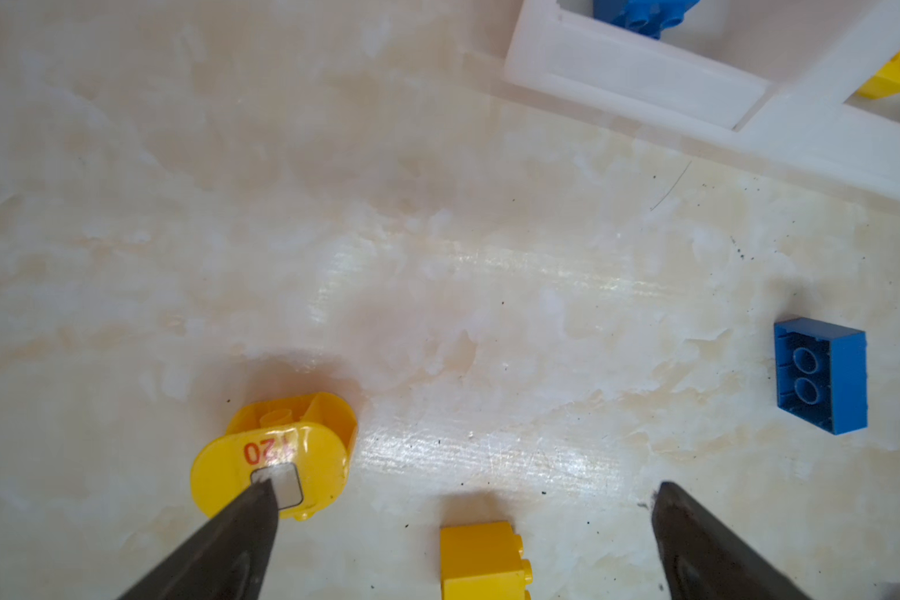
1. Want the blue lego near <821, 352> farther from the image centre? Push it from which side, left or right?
Left
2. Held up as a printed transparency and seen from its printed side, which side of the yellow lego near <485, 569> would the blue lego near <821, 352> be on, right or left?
Right
